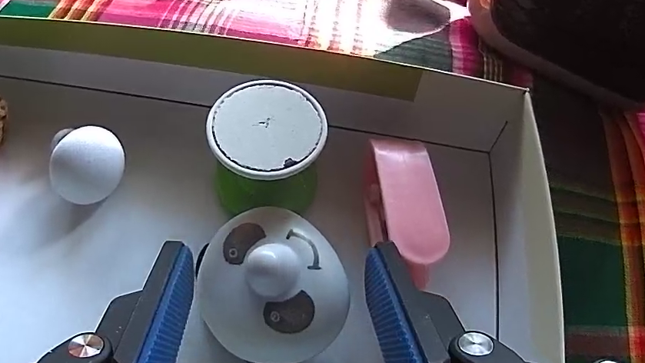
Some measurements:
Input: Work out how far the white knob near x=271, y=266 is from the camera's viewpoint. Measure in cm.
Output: The white knob near x=271, y=266 sits about 12 cm away.
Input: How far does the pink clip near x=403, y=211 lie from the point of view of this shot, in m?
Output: That's 0.13 m.
